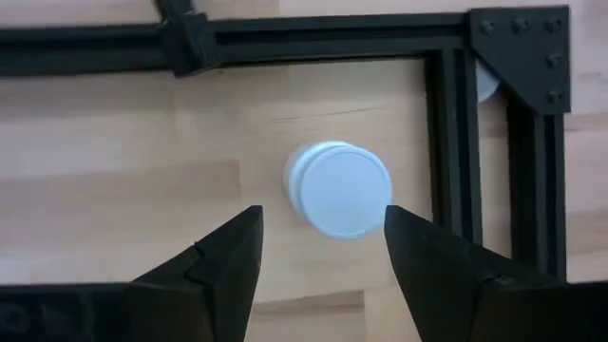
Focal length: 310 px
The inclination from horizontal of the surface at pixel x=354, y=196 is 0°.
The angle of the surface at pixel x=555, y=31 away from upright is 82°.
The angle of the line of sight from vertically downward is 7°.
